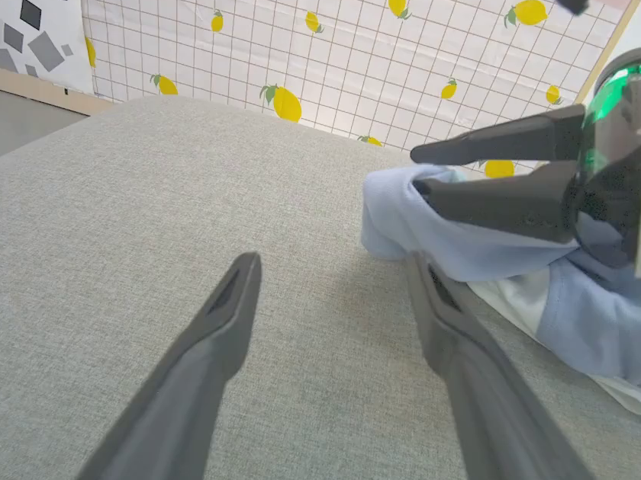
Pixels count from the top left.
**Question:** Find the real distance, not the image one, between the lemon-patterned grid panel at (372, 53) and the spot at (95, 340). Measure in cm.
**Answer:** Roughly 87.4 cm.

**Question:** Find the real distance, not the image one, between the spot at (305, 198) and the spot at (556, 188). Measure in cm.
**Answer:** Roughly 21.7 cm.

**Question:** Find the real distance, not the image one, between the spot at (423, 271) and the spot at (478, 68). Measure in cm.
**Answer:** Roughly 92.4 cm.

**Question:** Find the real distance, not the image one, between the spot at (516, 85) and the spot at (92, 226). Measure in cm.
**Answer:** Roughly 92.6 cm.

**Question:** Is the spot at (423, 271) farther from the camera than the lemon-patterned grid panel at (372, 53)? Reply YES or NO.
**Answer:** NO

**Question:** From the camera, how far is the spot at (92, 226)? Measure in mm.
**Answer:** I'd say 261 mm.

